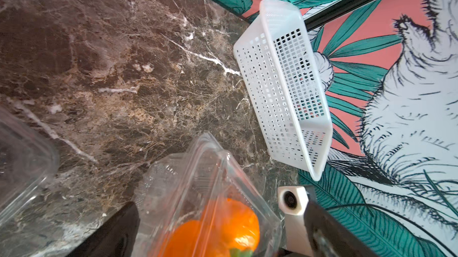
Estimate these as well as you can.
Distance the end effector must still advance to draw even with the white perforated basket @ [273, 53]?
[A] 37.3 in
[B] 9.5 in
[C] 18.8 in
B
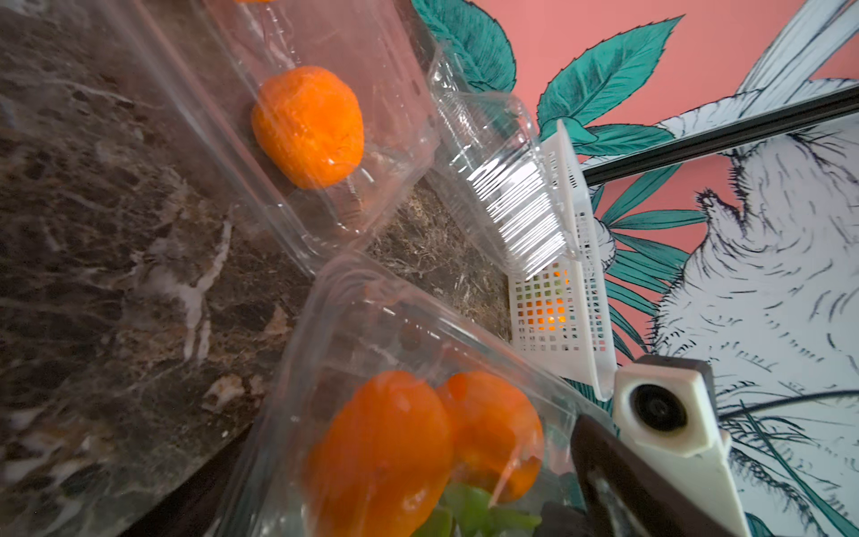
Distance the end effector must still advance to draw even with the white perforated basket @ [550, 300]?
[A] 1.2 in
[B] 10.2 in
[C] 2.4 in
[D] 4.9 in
B
